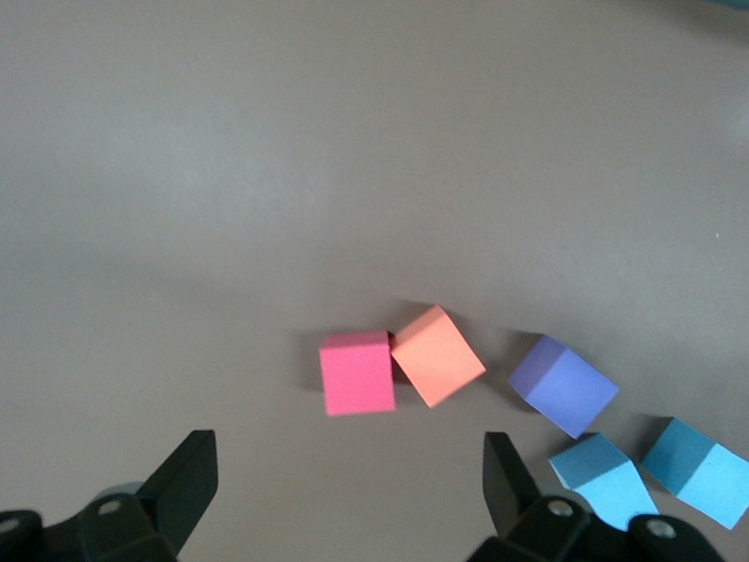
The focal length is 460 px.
The span of the red cube at pixel (357, 372) from edge to edge is 61 mm.
The red cube at pixel (357, 372) has a depth from the camera of 397 mm.
